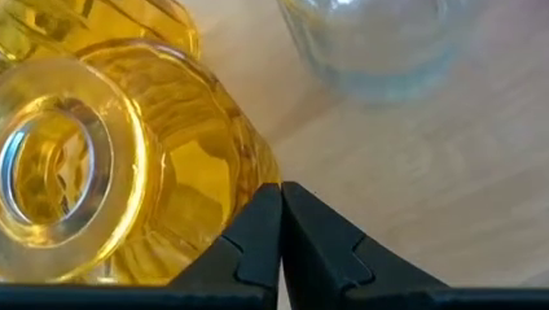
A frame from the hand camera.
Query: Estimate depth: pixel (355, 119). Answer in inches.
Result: 6.5 inches
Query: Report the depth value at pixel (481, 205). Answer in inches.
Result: 6.1 inches
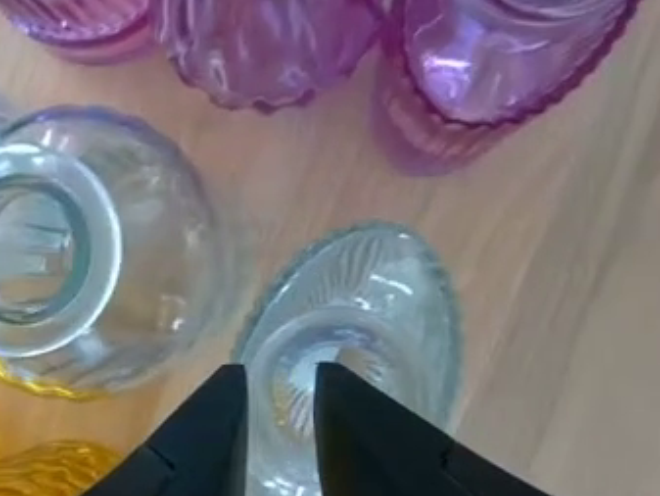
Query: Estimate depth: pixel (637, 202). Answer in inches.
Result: 9.4 inches
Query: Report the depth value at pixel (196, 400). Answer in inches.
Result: 3.3 inches
